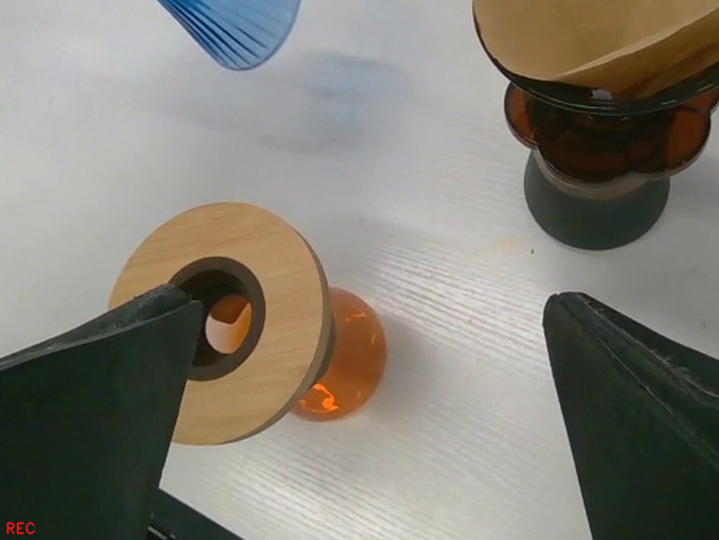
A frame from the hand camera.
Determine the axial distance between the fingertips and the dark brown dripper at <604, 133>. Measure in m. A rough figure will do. The forward offset of the dark brown dripper at <604, 133> from the gripper's fingertips along the tool axis is 0.12 meters.
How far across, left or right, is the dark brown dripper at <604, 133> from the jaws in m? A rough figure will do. In the left-right direction, the dark brown dripper at <604, 133> is displaced from the claw by 0.10 meters to the right.
